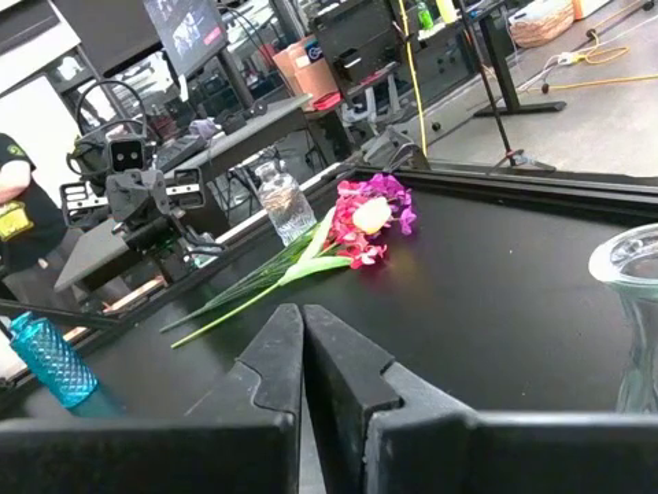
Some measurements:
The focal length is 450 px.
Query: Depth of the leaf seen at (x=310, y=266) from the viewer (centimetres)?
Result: The depth is 55.3 cm.
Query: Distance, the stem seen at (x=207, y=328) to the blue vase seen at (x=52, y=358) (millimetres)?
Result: Close to 197 mm.
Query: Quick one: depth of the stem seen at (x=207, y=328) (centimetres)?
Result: Close to 58.7 cm.
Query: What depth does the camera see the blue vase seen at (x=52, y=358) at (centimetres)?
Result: Depth: 55.7 cm.
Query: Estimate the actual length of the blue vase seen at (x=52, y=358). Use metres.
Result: Probably 0.136 m.
